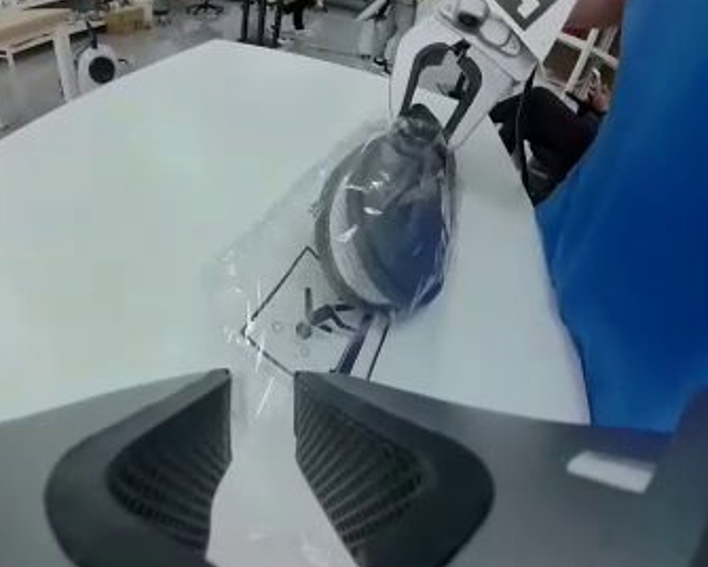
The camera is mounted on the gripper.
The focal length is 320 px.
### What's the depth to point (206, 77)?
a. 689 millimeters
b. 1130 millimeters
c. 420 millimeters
c

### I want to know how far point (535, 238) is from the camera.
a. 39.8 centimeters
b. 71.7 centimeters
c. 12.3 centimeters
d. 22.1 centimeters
a

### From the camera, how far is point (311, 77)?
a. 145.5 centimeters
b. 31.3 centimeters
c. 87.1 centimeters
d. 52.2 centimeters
d

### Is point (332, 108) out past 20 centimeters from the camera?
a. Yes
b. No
a

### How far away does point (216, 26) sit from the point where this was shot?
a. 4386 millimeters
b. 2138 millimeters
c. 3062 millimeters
c

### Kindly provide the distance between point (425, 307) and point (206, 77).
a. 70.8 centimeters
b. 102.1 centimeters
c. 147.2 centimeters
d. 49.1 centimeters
d

